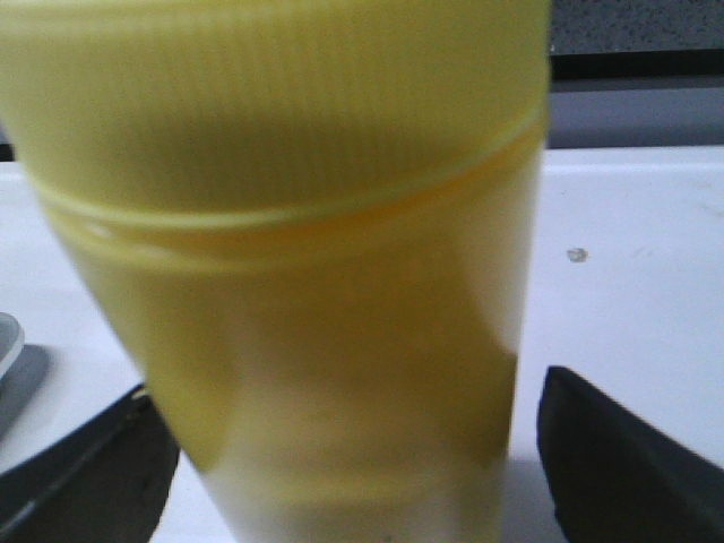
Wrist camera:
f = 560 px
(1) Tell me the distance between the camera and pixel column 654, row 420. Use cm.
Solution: about 18.9cm
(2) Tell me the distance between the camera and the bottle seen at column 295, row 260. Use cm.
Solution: about 8.3cm
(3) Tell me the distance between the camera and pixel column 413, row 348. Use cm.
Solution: about 9.3cm
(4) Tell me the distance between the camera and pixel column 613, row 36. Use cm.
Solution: about 27.6cm
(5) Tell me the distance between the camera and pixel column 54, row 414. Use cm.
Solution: about 21.6cm
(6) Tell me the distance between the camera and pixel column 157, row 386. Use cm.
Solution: about 9.7cm
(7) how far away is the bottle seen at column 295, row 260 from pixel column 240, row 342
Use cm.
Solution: about 1.5cm
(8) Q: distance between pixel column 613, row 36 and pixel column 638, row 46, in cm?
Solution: about 1.4cm
